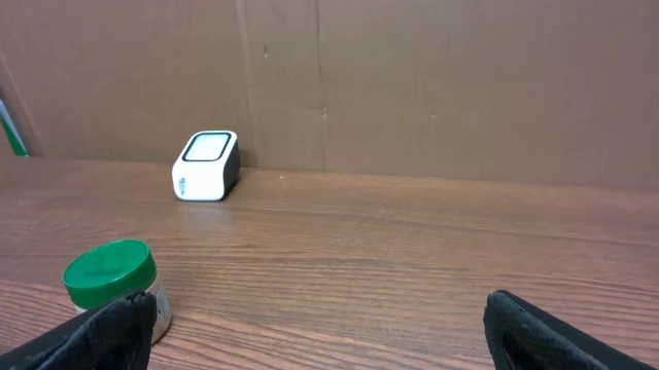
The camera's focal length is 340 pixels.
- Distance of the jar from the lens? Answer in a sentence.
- The jar has a depth from the camera of 0.263 metres.
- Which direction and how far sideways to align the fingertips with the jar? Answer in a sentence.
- With respect to the gripper tips, the lateral displacement of the jar is 0.172 metres left.
